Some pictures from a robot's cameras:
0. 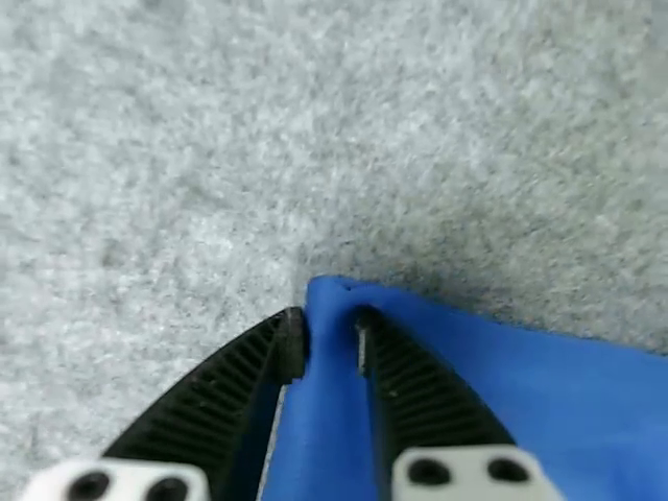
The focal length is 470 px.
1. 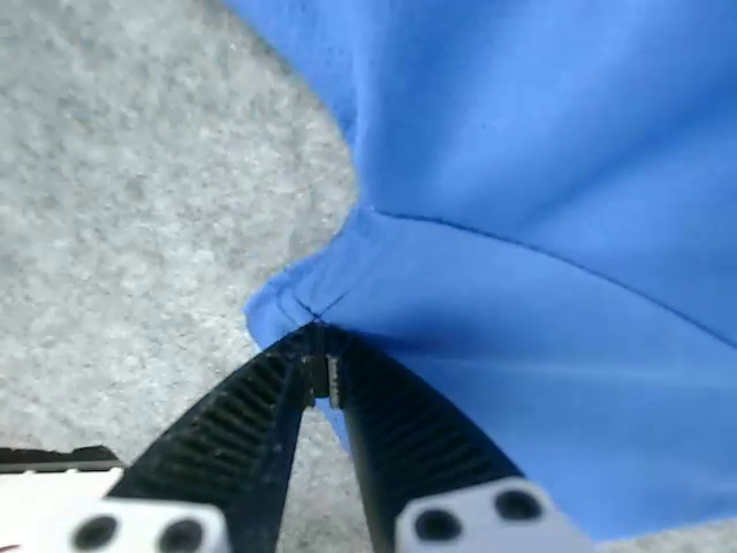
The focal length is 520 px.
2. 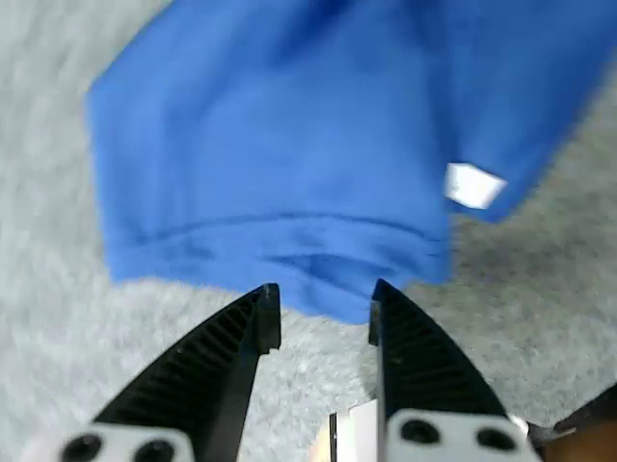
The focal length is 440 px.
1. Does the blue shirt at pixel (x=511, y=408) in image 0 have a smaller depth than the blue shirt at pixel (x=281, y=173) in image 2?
yes
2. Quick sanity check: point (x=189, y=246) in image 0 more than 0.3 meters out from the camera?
no
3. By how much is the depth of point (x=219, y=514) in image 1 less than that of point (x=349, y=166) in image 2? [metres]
0.119
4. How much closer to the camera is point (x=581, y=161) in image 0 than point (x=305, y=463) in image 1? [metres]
0.035
